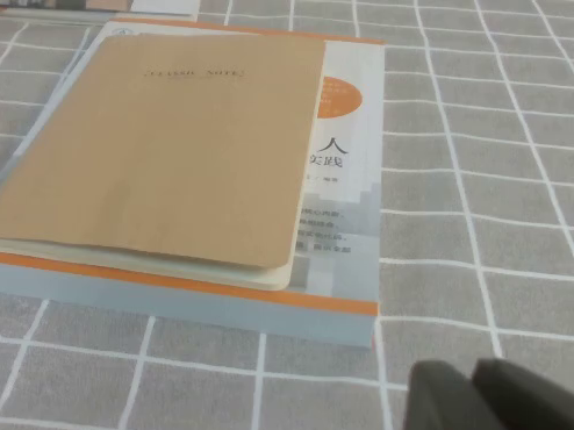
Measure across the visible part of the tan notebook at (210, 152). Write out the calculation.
Actual size ≈ 13.7 cm
Edges: (43, 128), (305, 166)
Size in the image = √((305 - 43)² + (166 - 128)²) = 265 px
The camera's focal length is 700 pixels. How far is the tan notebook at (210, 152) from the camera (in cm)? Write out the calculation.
Distance = focal length · actual size / size in the image = 700 · 13.7 / 265 = 36.2 cm
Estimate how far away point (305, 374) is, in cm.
27.9
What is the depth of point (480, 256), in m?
0.33
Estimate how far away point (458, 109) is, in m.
0.43
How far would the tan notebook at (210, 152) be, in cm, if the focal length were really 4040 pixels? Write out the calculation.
Distance = focal length · actual size / size in the image = 4040 · 13.7 / 265 = 208.9 cm
